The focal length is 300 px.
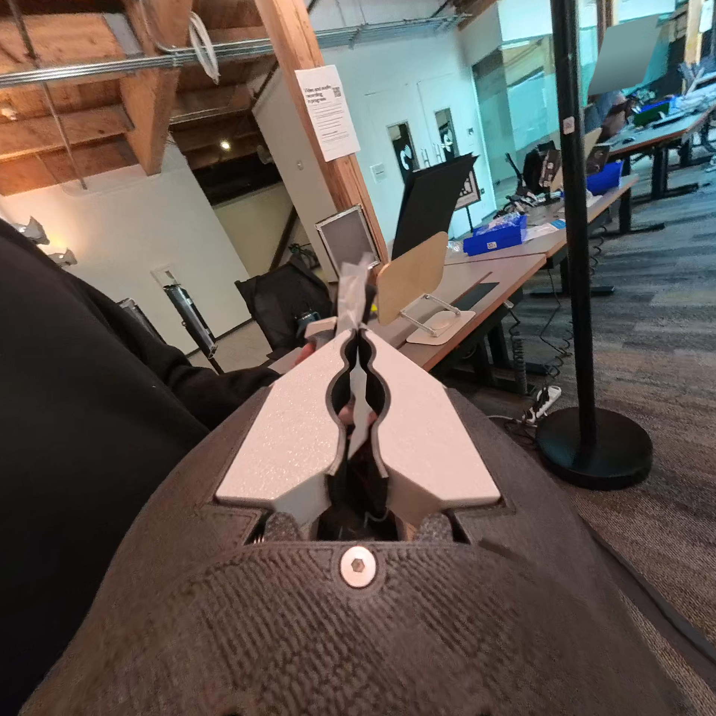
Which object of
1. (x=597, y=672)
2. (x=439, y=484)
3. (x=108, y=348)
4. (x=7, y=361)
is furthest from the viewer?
(x=108, y=348)

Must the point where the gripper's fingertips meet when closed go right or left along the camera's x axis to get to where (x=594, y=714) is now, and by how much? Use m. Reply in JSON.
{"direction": "right", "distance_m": 0.029}

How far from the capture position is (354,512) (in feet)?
4.513

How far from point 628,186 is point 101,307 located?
2472 millimetres

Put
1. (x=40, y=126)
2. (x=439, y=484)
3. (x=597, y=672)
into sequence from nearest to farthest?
(x=597, y=672) < (x=439, y=484) < (x=40, y=126)

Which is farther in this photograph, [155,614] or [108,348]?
[108,348]

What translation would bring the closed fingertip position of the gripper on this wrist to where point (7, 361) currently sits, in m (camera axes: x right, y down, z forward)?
(-0.223, 0.017, 0.039)

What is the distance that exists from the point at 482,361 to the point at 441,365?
32.84 inches

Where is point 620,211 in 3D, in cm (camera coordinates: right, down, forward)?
(242.9, -135.5, 278.1)

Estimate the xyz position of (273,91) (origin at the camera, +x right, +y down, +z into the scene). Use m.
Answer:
(-1.231, -3.883, 4.378)

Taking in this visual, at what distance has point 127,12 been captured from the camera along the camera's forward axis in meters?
2.517

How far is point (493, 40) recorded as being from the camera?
4.667 metres

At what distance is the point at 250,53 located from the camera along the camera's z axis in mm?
2916

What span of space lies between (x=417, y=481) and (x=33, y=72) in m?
3.770

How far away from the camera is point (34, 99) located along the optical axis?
3188 mm

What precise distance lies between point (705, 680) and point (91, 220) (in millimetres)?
6920

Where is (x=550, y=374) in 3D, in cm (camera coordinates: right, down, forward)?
(106.9, 9.2, 167.0)

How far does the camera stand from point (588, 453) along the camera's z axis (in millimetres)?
1158

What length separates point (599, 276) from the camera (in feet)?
7.887

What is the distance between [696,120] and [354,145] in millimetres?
2829

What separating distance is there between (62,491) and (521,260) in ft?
5.031

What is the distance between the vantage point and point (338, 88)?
172.9 centimetres

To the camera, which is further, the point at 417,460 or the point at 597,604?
the point at 417,460

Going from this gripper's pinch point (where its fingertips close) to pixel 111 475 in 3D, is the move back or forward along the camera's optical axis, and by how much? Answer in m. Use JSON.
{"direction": "forward", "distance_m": 0.053}

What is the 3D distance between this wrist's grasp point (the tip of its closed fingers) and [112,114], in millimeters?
5817

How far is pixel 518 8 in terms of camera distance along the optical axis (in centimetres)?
464.3

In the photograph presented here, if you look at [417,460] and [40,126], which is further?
[40,126]
